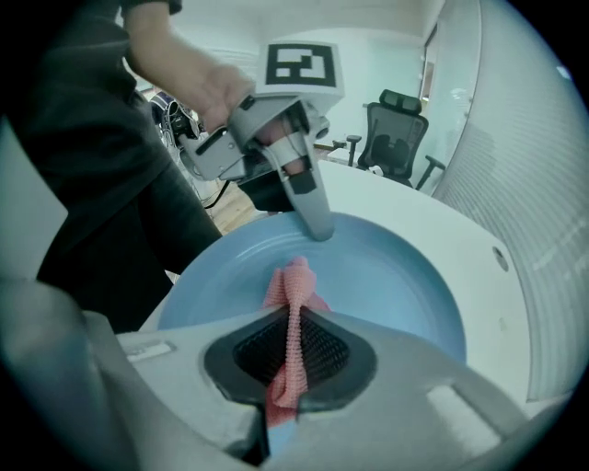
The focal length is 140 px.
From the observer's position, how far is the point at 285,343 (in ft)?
0.291

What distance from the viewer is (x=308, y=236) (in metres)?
0.154

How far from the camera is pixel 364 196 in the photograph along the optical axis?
0.234 metres

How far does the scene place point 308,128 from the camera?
8.8 cm

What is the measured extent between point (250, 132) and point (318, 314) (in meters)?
0.138

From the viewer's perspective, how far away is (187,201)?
0.262 m

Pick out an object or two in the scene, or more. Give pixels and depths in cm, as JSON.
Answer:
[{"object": "pink cloth", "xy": [293, 303], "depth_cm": 10.4}]

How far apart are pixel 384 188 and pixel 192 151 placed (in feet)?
1.066

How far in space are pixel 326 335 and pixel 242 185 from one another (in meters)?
0.170

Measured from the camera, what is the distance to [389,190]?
250mm

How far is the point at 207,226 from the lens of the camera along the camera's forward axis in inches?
12.90

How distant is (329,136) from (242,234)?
3.157 meters

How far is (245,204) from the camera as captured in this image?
4.762ft

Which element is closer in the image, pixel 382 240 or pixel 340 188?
pixel 382 240

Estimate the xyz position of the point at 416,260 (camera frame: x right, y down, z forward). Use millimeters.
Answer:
(119, 25, 110)

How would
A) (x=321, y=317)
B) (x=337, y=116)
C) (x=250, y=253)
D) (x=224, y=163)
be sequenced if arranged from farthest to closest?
(x=337, y=116) → (x=250, y=253) → (x=224, y=163) → (x=321, y=317)

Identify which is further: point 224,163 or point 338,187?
point 338,187

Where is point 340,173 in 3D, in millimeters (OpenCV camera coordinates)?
(101, -142, 294)
